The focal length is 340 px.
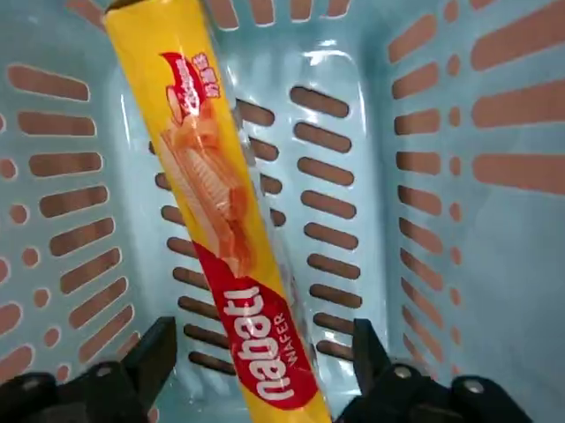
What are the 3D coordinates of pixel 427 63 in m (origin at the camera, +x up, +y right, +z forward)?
(0.068, 0.064, 0.151)

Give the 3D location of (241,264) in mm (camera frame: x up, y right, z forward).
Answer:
(-19, -16, 131)

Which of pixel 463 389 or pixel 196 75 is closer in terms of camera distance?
pixel 463 389

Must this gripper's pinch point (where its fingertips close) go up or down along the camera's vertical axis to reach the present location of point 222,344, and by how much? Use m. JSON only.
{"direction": "down", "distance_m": 0.043}

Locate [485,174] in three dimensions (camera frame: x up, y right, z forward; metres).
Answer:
(0.015, 0.072, 0.121)

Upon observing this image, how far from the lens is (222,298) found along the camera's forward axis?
0.14m

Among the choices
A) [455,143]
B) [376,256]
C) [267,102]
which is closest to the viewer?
[455,143]

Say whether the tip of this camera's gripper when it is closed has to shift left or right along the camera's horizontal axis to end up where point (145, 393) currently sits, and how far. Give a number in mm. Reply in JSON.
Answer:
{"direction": "left", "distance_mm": 38}

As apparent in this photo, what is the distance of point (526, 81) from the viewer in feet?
0.32

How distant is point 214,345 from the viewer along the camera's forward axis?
0.25 metres

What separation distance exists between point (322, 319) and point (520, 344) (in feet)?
0.47

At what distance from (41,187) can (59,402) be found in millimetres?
102

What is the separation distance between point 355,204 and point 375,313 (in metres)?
0.08

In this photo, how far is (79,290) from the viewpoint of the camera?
0.17 metres

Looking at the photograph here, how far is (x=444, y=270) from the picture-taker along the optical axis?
0.16 metres

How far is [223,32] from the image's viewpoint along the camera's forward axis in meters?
0.19

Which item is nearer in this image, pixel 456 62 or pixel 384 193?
pixel 456 62

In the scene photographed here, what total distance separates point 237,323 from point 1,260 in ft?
0.32

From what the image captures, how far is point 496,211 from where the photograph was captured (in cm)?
11.8

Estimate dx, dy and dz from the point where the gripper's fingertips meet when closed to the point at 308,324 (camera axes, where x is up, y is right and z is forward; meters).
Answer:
(-0.027, 0.026, 0.089)

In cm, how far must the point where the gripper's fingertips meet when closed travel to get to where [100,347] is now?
10.0

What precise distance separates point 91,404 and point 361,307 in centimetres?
19.2

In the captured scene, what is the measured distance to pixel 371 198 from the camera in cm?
22.6

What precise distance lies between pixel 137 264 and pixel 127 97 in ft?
0.35

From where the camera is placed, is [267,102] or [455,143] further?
[267,102]

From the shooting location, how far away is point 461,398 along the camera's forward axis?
90 mm

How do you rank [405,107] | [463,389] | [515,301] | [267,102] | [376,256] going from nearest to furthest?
[463,389], [515,301], [405,107], [267,102], [376,256]
